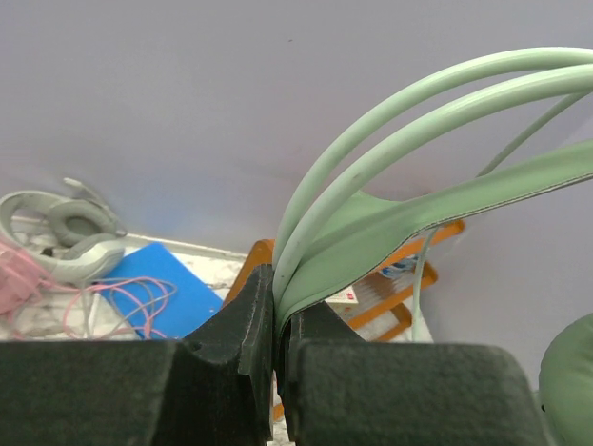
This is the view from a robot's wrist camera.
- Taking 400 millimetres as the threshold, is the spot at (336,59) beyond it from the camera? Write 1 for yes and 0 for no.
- 1
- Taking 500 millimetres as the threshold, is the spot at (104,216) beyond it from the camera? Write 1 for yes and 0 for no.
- 1
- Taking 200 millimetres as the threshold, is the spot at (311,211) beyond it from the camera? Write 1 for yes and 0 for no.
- 0
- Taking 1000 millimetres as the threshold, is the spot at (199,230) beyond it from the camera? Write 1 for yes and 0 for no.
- 0
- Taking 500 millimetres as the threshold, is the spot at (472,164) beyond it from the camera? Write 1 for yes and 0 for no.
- 1
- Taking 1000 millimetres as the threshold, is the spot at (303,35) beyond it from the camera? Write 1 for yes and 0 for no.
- 0
